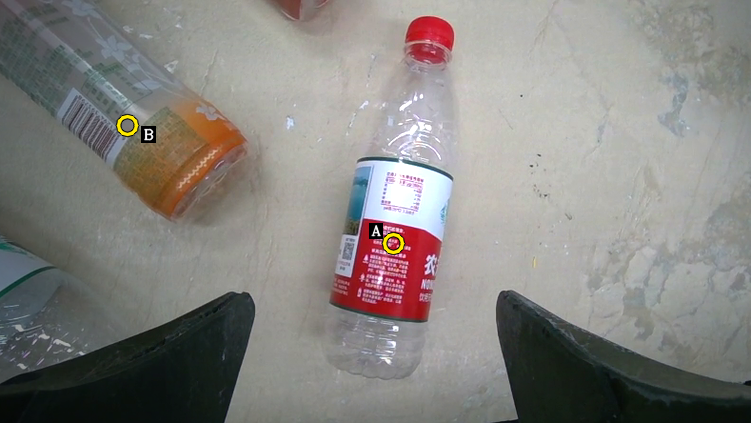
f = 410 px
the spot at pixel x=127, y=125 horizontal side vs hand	left
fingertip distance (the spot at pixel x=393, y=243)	8.6 centimetres
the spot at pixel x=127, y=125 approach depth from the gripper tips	9.1 centimetres
